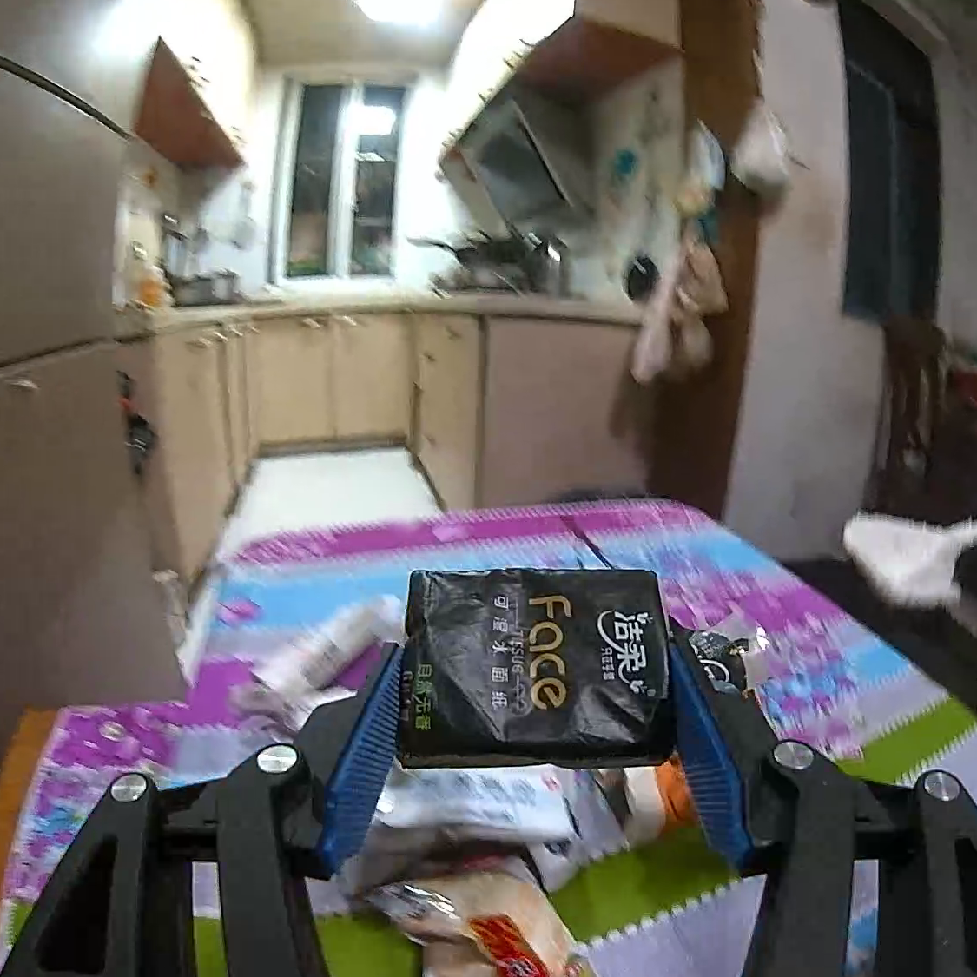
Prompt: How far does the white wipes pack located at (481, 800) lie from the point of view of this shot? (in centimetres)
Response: 22.3 centimetres

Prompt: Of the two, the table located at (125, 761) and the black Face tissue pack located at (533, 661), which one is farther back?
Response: the table

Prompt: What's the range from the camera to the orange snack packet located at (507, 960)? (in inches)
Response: 6.0 inches

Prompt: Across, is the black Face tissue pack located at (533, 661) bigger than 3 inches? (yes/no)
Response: no

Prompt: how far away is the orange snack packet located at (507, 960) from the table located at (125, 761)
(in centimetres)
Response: 34.5 centimetres

